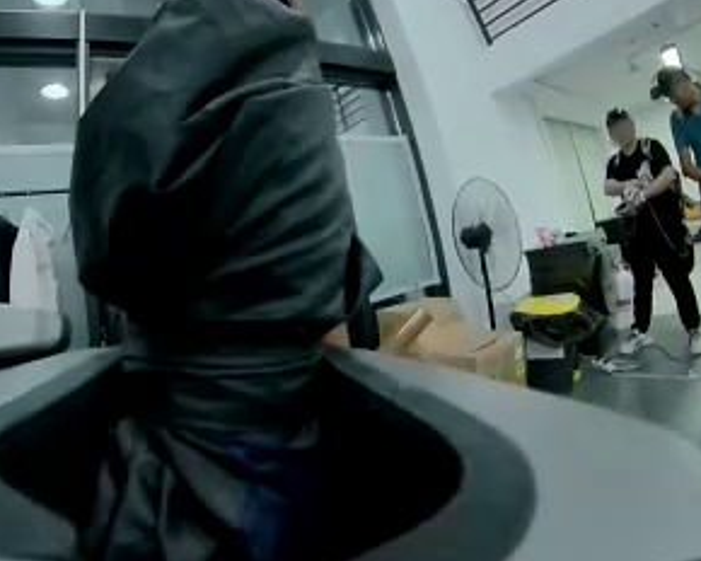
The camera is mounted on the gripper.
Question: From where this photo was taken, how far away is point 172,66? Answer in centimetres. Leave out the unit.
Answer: 7.7

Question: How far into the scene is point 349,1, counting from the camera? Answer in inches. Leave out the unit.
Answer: 114.3

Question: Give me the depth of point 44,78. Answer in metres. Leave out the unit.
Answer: 1.268

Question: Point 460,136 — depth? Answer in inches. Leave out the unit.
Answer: 116.1

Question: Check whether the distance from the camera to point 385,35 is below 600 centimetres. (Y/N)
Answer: Y

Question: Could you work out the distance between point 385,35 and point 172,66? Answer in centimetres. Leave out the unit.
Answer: 347.6

